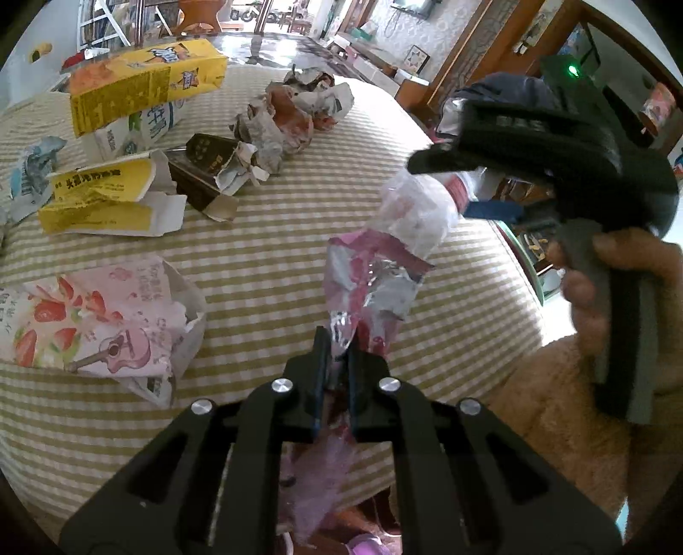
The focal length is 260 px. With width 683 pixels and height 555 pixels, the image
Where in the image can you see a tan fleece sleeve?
(555,406)

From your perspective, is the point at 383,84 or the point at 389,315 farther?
the point at 383,84

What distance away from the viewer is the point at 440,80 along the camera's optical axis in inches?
77.42

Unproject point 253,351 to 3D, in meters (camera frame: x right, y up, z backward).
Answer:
(-0.046, -0.045, -0.131)

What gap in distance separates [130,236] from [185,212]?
0.044 meters

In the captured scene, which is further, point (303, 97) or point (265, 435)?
point (303, 97)

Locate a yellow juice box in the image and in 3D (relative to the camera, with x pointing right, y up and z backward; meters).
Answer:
(145, 94), at (-0.134, 0.121, -0.114)

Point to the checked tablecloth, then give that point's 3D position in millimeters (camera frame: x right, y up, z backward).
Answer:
[265, 265], at (-46, 2, -158)

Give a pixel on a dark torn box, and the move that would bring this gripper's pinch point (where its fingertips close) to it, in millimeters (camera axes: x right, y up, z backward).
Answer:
[209, 167], offset (-89, 105, -26)

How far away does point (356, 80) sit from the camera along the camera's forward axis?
382mm

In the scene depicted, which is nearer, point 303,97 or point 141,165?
point 141,165

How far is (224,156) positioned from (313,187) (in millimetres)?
76

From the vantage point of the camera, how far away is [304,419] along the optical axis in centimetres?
7.1

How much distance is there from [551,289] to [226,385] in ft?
5.766

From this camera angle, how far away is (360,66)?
242.7 cm

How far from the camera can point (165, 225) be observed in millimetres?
144

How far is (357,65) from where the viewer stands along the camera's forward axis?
8.062ft

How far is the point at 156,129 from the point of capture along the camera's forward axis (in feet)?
0.559

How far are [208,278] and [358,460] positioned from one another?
134 mm

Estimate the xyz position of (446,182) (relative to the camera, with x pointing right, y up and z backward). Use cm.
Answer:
(7.5, 6.1, -16.7)

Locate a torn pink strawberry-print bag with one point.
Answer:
(98, 325)

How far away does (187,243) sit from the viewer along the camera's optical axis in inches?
5.78

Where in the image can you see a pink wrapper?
[367,278]
